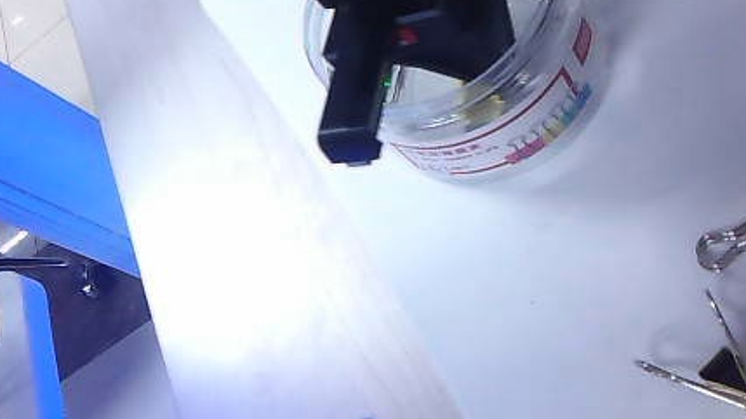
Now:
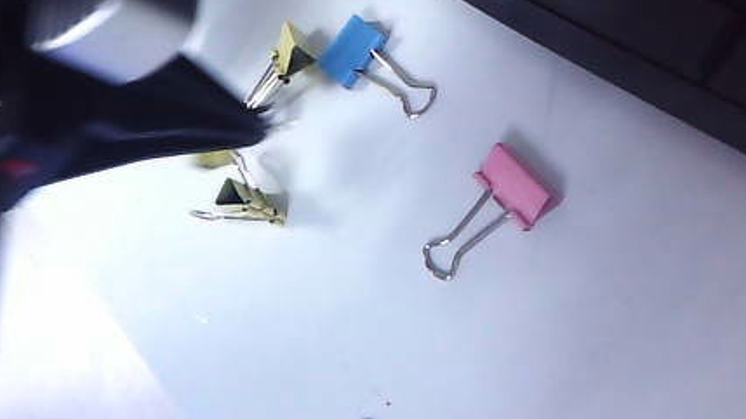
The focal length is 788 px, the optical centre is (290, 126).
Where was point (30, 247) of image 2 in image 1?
[323, 271]
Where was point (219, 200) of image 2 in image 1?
[706, 373]
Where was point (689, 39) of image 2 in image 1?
out of view
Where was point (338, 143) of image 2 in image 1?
out of view
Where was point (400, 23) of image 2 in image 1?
out of view
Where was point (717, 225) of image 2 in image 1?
out of view
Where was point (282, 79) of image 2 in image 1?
out of view
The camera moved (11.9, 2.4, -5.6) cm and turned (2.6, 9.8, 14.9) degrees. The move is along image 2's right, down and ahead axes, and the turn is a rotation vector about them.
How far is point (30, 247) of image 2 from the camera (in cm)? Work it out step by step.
In image 1: (323, 271)
Lens distortion: small
Corrected for the turn = (323, 271) rotated by (-2.6, -9.8, -14.9) degrees = (230, 313)
Disparity in x = 230 - 30 = 200 px
Pixels from centre = 230 - 290 = -60 px
Depth = (focal length · move right - pixels from centre · move ahead) / disparity = (788 · 11.9 - (-60) · (-5.6)) / 200 = (9377.2 - 336) / 200 = 9041.2 / 200 = 45.2 cm
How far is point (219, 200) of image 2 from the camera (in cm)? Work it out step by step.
In image 1: (706, 373)
Lens distortion: small
Corrected for the turn = (706, 373) rotated by (-2.6, -9.8, -14.9) degrees = (601, 300)
Disparity in x = 601 - 219 = 382 px
Pixels from centre = 601 - 290 = 311 px
Depth = (focal length · move right - pixels from centre · move ahead) / disparity = (788 · 11.9 - 311 · (-5.6)) / 382 = (9377.2 - (-1741.6)) / 382 = 11118.8 / 382 = 29.1 cm
